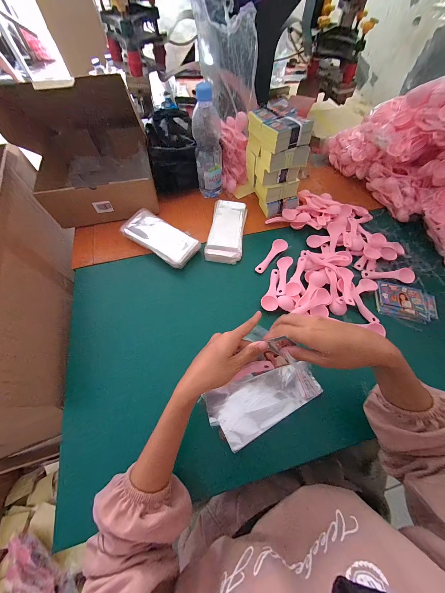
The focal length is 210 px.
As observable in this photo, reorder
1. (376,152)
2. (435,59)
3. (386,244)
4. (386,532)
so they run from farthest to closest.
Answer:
1. (435,59)
2. (376,152)
3. (386,244)
4. (386,532)

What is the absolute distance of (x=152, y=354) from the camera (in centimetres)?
45.3

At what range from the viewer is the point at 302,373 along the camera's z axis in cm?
38.1

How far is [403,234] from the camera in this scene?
1.840 feet

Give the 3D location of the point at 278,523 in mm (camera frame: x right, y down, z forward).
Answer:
(75, 306, 283)

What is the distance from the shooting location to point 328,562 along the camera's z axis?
212 mm

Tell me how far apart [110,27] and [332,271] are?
868 millimetres

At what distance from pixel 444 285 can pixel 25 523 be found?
3.795 feet

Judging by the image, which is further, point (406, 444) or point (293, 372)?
point (293, 372)

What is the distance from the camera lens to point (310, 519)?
26.6cm

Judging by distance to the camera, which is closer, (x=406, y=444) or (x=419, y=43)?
(x=406, y=444)

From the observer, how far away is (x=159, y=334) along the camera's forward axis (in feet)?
1.526

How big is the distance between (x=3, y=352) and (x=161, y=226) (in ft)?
1.195

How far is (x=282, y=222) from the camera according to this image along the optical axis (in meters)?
0.561

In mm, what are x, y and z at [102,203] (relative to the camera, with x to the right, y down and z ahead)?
(-294, -228, 517)

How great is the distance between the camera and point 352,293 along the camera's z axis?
44.4 cm

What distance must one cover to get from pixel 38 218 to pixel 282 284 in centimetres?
59.6

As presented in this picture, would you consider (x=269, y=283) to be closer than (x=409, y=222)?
Yes

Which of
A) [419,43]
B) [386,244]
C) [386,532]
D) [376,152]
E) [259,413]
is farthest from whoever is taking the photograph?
[419,43]

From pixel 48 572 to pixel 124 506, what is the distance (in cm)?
54.6

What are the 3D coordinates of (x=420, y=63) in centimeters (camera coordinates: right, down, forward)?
(96.3, -113.1, 102.2)

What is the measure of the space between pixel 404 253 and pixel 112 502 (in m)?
0.709

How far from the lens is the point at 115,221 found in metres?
0.555
